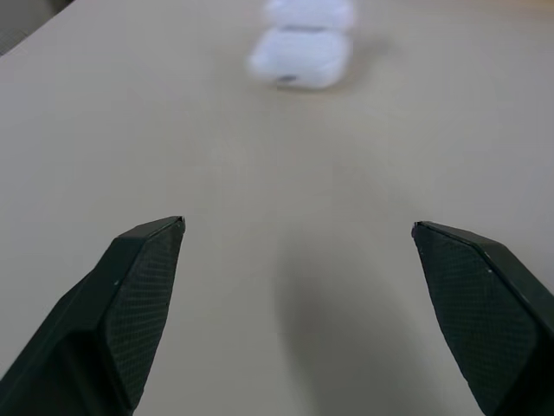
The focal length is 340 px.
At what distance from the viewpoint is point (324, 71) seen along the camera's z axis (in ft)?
0.643

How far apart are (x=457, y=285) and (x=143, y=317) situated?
0.232ft

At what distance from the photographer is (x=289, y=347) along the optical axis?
0.103 m

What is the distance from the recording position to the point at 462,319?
0.076 m

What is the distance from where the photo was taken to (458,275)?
0.257ft

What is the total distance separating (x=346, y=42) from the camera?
20.8 centimetres

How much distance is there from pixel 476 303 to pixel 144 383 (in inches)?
2.82

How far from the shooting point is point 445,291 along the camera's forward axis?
84 millimetres

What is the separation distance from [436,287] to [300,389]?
4.7 cm

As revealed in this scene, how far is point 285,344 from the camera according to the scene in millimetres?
104

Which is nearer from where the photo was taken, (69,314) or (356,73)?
(69,314)

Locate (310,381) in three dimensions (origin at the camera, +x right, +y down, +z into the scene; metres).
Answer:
(0.010, 0.049, 0.096)

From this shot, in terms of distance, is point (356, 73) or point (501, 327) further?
point (356, 73)

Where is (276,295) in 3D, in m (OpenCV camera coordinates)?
(0.000, 0.028, 0.114)

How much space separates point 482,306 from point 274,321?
6.0 centimetres

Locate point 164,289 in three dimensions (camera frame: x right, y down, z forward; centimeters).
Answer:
(-2.9, 2.1, 8.9)

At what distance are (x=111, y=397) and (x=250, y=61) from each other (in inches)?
7.67

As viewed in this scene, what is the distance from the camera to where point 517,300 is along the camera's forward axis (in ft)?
0.200

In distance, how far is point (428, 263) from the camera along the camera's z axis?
0.307 feet
